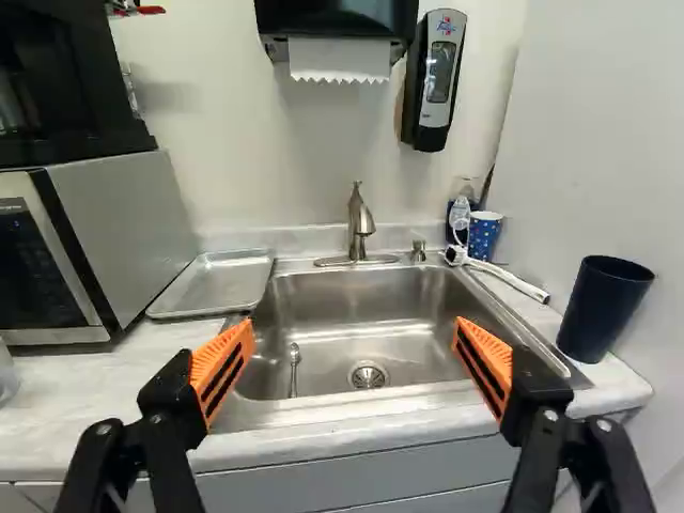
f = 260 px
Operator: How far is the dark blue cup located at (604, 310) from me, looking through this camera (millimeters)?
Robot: 378 mm from the camera.
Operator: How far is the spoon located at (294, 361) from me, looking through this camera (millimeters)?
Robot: 697 mm from the camera.
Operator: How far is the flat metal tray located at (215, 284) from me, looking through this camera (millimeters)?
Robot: 687 mm from the camera.
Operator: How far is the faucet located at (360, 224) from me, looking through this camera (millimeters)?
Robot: 532 mm from the camera.
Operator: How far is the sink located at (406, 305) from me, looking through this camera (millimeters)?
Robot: 803 mm from the camera.
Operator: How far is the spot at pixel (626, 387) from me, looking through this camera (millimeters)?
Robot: 384 mm from the camera.
